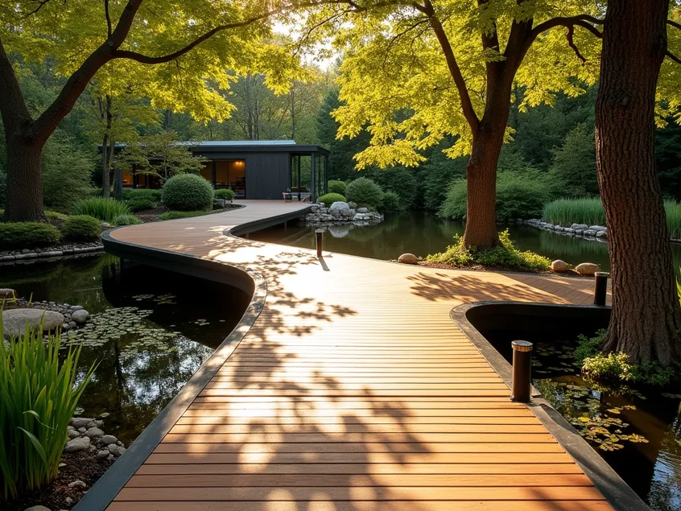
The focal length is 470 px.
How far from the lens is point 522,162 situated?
2779cm

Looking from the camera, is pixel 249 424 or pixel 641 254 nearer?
pixel 249 424

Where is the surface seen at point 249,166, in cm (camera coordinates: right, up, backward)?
(-477, 463, -2493)

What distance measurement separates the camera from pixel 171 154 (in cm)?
2043

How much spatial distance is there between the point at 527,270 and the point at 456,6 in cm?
436

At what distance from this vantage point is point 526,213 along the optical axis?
909 inches

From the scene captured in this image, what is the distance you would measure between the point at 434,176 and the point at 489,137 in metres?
23.0

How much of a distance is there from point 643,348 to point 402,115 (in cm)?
3356

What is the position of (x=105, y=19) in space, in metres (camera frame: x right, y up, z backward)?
(-5.97, 5.97, -12.22)

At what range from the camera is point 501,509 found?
1.99 meters

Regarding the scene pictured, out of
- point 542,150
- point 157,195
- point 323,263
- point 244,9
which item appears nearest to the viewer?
point 323,263

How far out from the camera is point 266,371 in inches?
140

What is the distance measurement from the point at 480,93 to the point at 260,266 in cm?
585

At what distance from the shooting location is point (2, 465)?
7.75ft

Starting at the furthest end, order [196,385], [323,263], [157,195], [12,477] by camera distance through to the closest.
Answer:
1. [157,195]
2. [323,263]
3. [196,385]
4. [12,477]

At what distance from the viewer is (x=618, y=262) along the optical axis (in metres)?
4.37

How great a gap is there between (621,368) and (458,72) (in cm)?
592

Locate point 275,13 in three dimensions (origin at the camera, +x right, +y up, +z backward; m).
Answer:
(-1.26, 4.73, -9.37)

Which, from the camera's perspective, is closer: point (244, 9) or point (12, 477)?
point (12, 477)

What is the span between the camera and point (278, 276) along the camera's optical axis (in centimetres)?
722

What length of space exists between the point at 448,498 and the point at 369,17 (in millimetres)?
8510

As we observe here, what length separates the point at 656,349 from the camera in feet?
14.1

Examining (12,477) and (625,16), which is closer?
(12,477)
